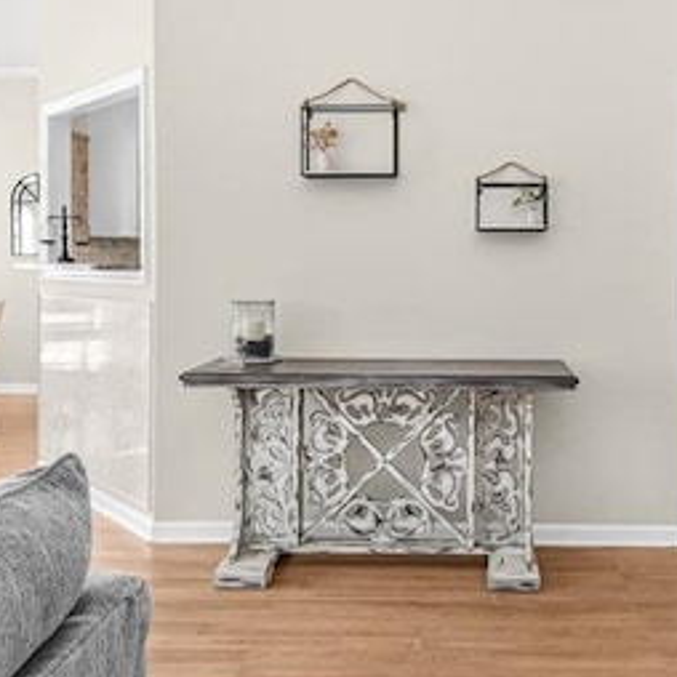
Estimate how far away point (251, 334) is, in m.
4.699
